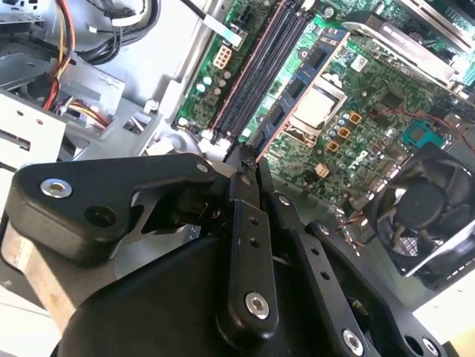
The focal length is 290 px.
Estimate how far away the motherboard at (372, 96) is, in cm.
27.7
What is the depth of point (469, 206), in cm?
21.1
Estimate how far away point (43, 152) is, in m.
0.170
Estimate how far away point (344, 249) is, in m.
0.108
